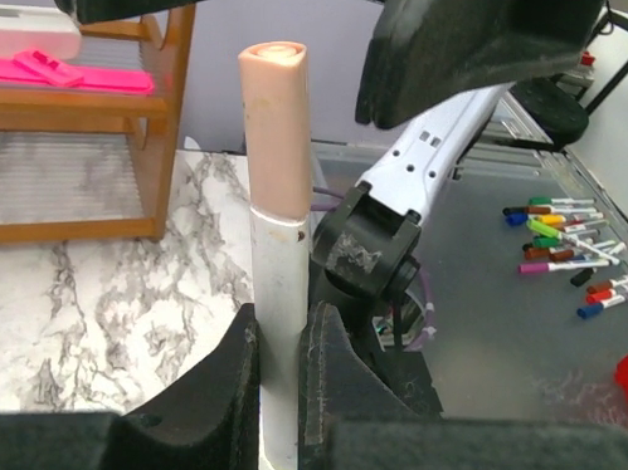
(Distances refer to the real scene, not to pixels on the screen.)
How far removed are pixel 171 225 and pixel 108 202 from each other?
0.068 m

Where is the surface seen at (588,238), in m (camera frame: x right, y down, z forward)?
(0.384, 0.005, 0.758)

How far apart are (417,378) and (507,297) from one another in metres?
0.194

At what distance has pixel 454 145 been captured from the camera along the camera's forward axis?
44.4 centimetres

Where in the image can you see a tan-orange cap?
[277,130]

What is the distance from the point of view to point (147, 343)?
1.522 feet

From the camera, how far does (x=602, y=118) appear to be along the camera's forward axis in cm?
258.6

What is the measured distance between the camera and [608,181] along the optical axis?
2.540m

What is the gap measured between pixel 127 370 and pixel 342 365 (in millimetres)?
386

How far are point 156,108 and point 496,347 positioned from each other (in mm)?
413

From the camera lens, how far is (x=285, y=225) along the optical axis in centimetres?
10.8

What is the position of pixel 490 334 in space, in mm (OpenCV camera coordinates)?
(191, 109, 587)

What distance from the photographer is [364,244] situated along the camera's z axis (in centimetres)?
43.7

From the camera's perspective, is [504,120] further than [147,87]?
Yes

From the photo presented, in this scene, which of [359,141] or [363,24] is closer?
[363,24]

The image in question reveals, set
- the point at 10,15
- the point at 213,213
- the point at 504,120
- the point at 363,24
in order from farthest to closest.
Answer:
the point at 504,120, the point at 363,24, the point at 213,213, the point at 10,15

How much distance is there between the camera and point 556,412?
53.6 centimetres

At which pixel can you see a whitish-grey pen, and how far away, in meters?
(281, 306), 0.118 meters

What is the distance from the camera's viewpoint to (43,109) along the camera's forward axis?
0.405m
